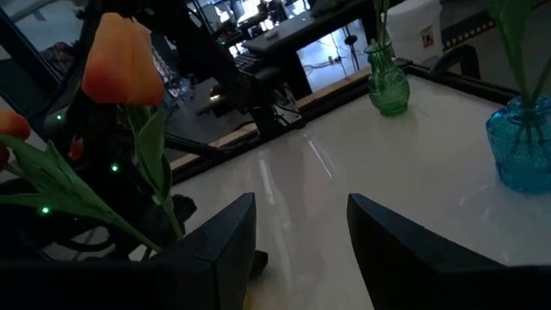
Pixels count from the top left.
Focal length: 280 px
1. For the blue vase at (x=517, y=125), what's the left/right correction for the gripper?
Right by 22.8 cm.
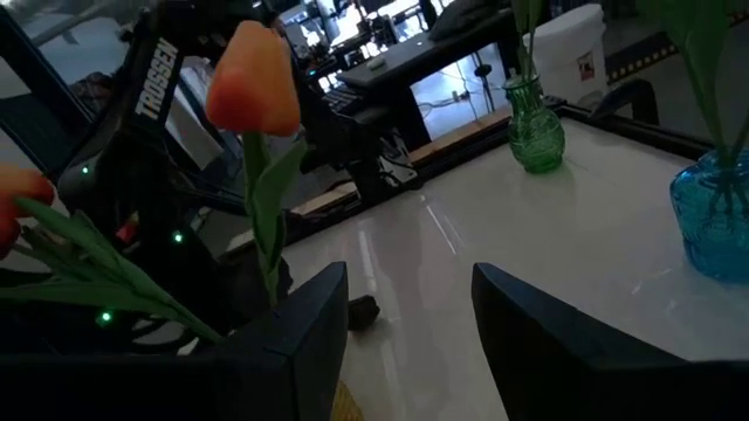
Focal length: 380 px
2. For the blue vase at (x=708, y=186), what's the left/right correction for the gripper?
Right by 23.4 cm.
